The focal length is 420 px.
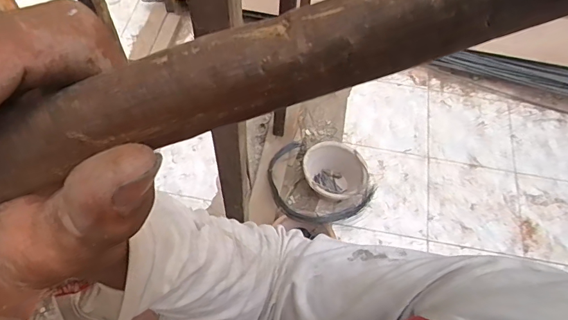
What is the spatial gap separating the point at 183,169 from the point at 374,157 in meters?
0.834

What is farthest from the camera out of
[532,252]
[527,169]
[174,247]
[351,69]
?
[527,169]

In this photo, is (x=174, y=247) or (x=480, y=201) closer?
(x=174, y=247)

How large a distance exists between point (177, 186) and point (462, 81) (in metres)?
1.438

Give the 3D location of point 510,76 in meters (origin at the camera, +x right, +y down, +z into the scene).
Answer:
(1.091, -0.404, 2.015)

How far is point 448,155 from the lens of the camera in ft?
6.284

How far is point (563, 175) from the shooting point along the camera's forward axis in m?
1.834

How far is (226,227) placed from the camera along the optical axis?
1.075 feet

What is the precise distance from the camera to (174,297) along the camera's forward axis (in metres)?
0.276

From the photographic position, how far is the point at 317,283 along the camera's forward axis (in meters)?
0.332

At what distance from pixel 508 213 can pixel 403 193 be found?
436 millimetres

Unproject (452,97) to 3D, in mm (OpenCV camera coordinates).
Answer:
(832, -307, 2071)

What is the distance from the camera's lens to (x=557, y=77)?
6.617 ft

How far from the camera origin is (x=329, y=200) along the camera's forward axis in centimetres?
170.1

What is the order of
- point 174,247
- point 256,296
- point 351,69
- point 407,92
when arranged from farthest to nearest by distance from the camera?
point 407,92 → point 256,296 → point 174,247 → point 351,69

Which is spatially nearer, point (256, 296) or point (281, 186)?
point (256, 296)

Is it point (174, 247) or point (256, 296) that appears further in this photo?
point (256, 296)

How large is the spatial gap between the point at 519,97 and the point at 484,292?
2.051m

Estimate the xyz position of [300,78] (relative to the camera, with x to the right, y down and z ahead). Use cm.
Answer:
(0.4, -1.9, 9.9)

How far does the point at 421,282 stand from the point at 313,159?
1.487 metres

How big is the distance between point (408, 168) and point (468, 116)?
19.44 inches

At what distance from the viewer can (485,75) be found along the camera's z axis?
2007mm

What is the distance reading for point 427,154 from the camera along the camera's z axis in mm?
1897
